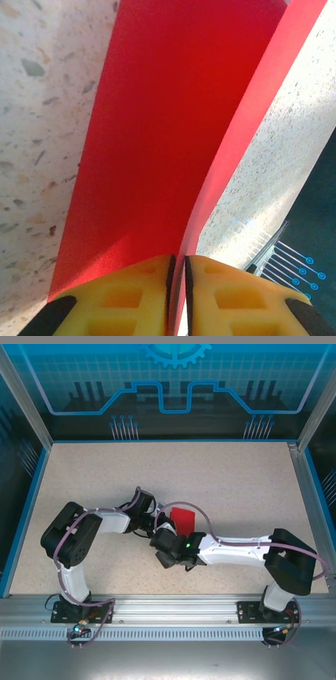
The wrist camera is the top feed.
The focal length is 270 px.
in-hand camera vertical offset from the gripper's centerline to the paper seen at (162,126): 5cm up
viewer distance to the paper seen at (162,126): 7cm
